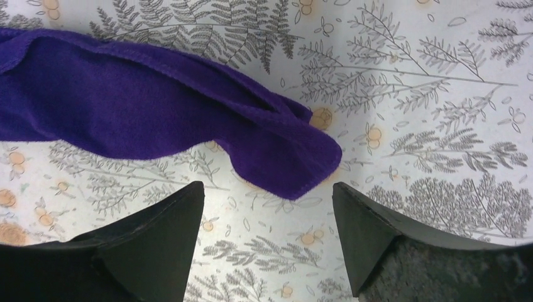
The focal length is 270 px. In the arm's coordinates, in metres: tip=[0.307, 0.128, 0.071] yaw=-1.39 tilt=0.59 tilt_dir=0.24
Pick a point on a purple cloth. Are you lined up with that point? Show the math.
Purple cloth: pixel (136, 100)
Where the gripper would land: (270, 161)
Error right in the image ≈ -0.090 m
Error up in the image ≈ 0.042 m
Image right, in the arm's axes = (cos(yaw), sin(yaw)) = (cos(-1.39), sin(-1.39)) = (0.180, -0.984)
Image up, in the arm's axes = (-sin(yaw), cos(yaw)) = (0.984, 0.180)
Move = error right · image right + error up · image up = -0.090 · (0.180, -0.984) + 0.042 · (0.984, 0.180) = (0.025, 0.096) m
New position = tip + move = (0.307, 0.128) + (0.025, 0.096) = (0.332, 0.224) m
Length of the move = √(0.025² + 0.096²) = 0.099 m
Lined up (within 0.02 m)? 0.099 ≥ 0.02, so no
